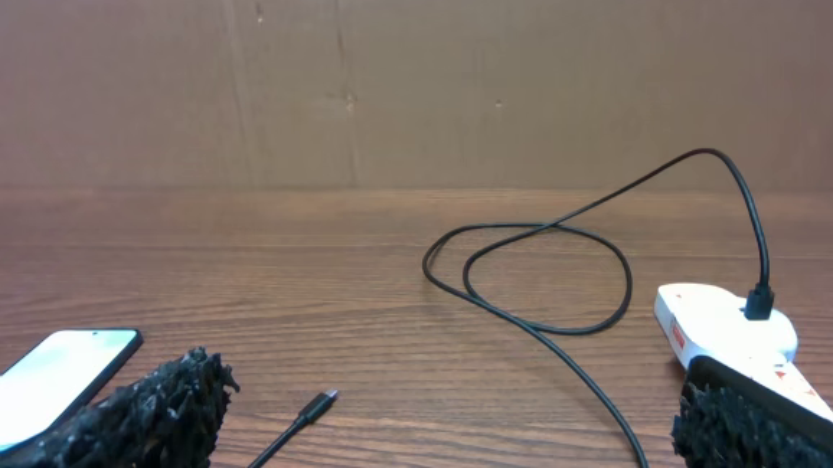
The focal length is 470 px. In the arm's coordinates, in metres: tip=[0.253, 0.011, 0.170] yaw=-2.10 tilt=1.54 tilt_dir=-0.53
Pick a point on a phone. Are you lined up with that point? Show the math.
Phone: at (55, 379)
Where the gripper would land, going straight down: below the picture
Gap right in the picture ≈ -0.288 m
Gap up in the picture ≈ 0.168 m
Picture right, in the arm's axes = (cos(yaw), sin(yaw)) = (cos(-2.10), sin(-2.10)) = (-0.505, -0.863)
Picture up, in the arm's axes = (-sin(yaw), cos(yaw)) = (0.863, -0.505)
Move = gap right × picture right + gap up × picture up = -0.288 × (-0.505, -0.863) + 0.168 × (0.863, -0.505) = (0.290, 0.164) m
New position = tip + move = (0.253, 0.011) + (0.290, 0.164) = (0.543, 0.175) m
Distance to move = √(0.290² + 0.164²) = 0.333 m
Lined up (within 0.02 m)? 0.333 ≥ 0.02, so no
